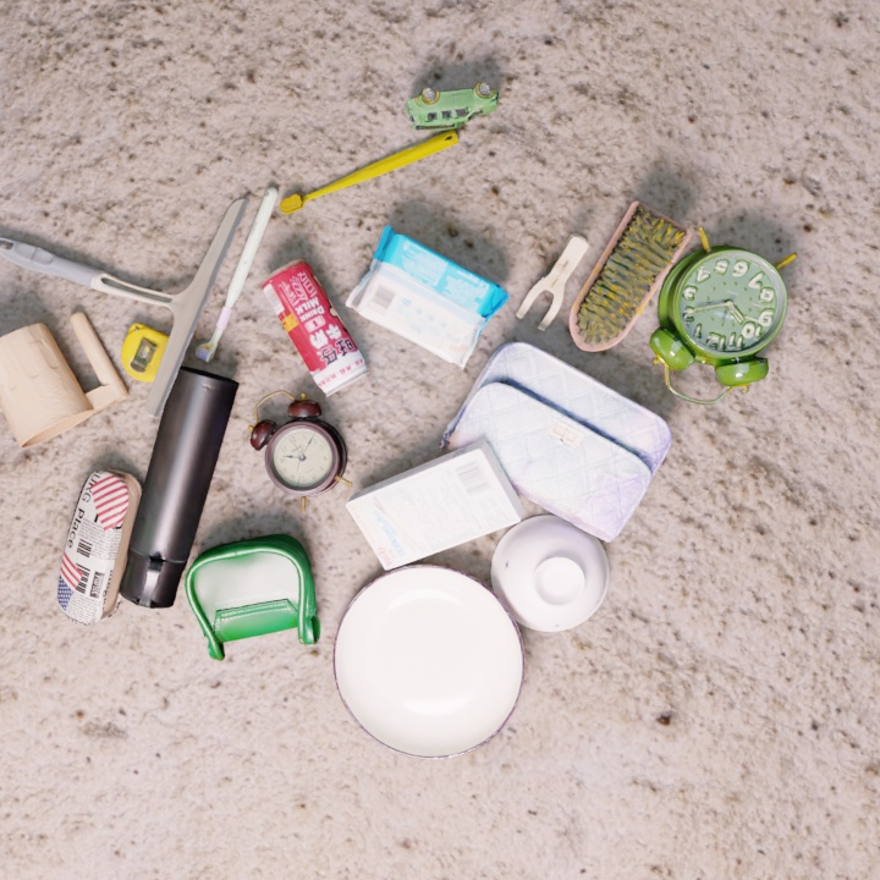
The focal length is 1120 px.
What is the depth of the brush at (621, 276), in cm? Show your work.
Opposite edges: (662, 215), (581, 350)
Actual span across the line of sight: about 15.1 cm
Apparent span = sqrt((662 - 581)^2 + (350 - 215)^2) = 157 px
Distance = focal length * actual span / apparent span = 1120 * 15.1 / 157 = 107.7 cm
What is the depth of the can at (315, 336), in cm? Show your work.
Opposite edges: (280, 267), (349, 384)
Actual span across the line of sight: about 13.5 cm
Apparent span = sqrt((349 - 280)^2 + (384 - 267)^2) = 136 px
Distance = focal length * actual span / apparent span = 1120 * 13.5 / 136 = 111.2 cm
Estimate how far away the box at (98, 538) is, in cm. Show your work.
Opposite edges: (114, 471), (80, 623)
Actual span across the line of sight: about 16.0 cm
Apparent span = sqrt((114 - 80)^2 + (623 - 471)^2) = 156 px
Distance = focal length * actual span / apparent span = 1120 * 16.0 / 156 = 114.9 cm
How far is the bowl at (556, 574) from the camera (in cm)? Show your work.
Opposite edges: (490, 573), (609, 573)
Actual span across the line of sight: about 11.6 cm
Apparent span = 609 - 490 = 119 px
Distance = focal length * actual span / apparent span = 1120 * 11.6 / 119 = 109.2 cm
